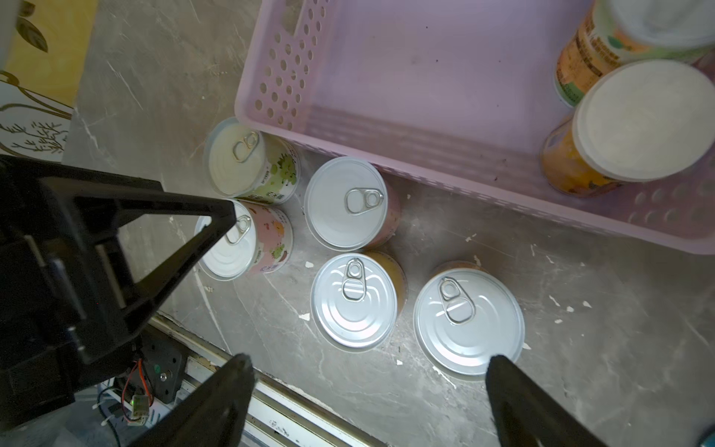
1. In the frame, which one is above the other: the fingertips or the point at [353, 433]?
The fingertips.
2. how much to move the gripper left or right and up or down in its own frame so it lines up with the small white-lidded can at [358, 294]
Left: 0.3 in; down: 2.0 in.
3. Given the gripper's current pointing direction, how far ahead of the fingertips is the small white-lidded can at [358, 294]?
Roughly 3.9 in.
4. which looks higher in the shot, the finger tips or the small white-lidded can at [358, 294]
The small white-lidded can at [358, 294].
